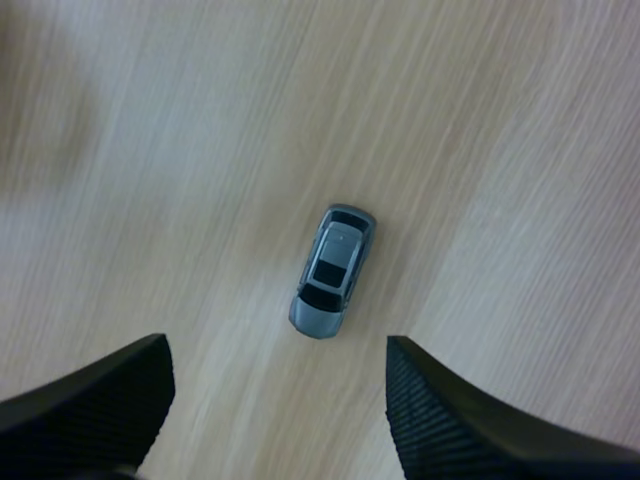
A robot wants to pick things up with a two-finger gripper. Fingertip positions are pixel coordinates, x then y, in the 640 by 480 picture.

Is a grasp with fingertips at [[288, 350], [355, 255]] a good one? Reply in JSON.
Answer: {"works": false, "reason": "finger_hits_object"}

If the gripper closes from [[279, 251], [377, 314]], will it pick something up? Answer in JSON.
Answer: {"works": true}

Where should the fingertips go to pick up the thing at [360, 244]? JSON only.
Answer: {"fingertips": [[286, 254], [376, 287]]}

